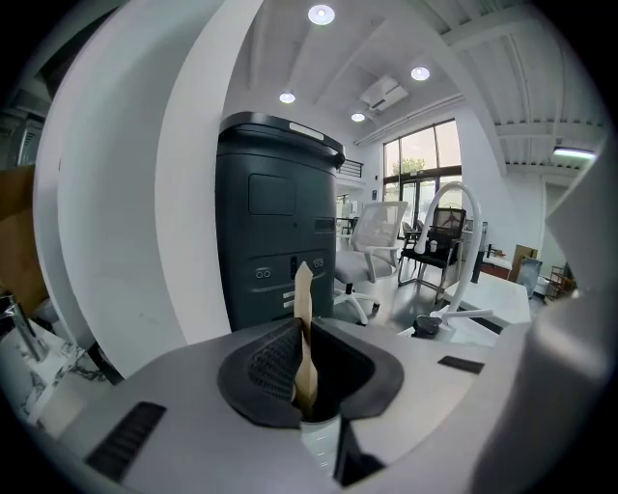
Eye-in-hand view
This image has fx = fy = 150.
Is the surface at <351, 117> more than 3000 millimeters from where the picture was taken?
yep
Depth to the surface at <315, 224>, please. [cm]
53.3 centimeters
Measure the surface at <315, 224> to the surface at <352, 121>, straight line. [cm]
667.0 centimeters
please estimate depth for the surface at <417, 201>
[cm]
413.8 centimeters
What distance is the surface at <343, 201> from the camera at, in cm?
638.6 centimeters
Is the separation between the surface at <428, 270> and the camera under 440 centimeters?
yep
